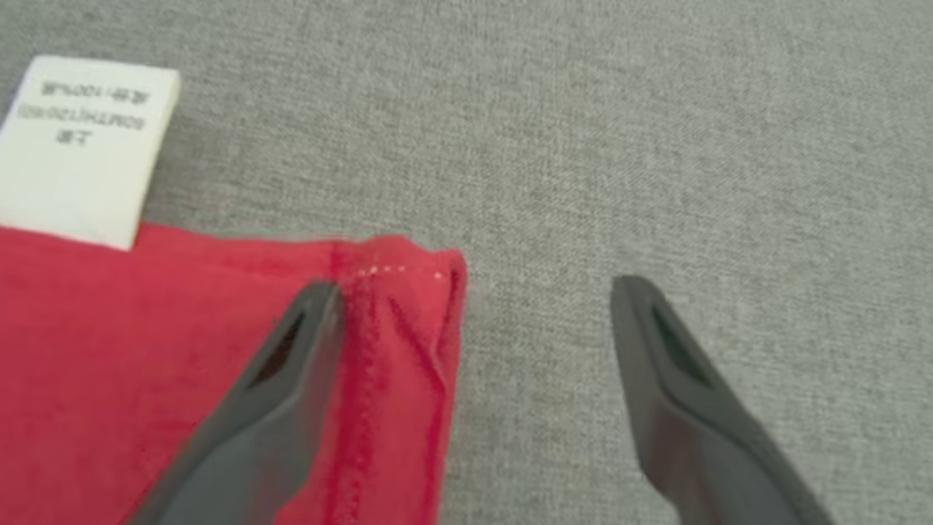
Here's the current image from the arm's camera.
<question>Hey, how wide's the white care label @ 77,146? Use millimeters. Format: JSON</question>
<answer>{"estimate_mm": 26}</answer>
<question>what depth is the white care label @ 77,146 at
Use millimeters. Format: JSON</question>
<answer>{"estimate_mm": 107}</answer>
